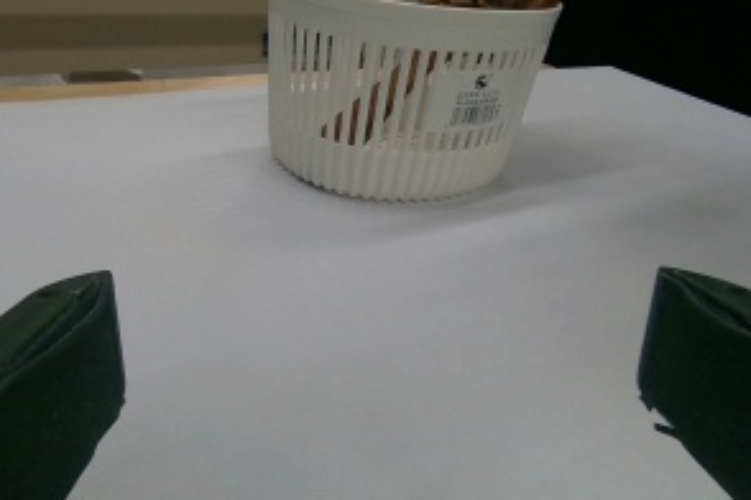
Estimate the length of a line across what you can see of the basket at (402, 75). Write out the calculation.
Actual size ≈ 13.7 cm
Edges: (270, 59), (519, 115)
Apparent size = √((519 - 270)² + (115 - 59)²) = 255 px
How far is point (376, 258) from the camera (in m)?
0.257
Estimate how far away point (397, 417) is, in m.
0.181
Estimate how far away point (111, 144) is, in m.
0.332
